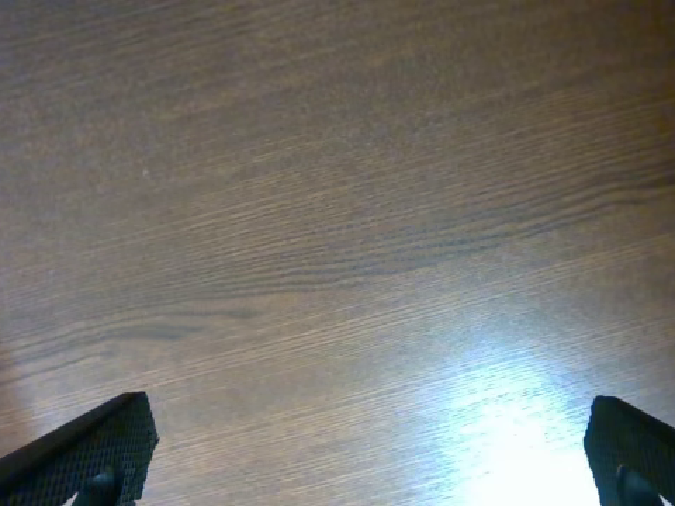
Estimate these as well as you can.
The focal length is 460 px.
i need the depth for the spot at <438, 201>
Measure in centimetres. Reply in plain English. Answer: Close to 29.2 centimeters.
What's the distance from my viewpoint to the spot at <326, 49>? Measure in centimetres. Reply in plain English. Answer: The camera is 28.5 centimeters from the spot at <326, 49>.
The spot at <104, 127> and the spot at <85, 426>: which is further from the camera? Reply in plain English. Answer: It would be the spot at <104, 127>.
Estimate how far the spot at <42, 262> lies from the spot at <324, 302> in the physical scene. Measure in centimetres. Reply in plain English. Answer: They're about 18.2 centimeters apart.
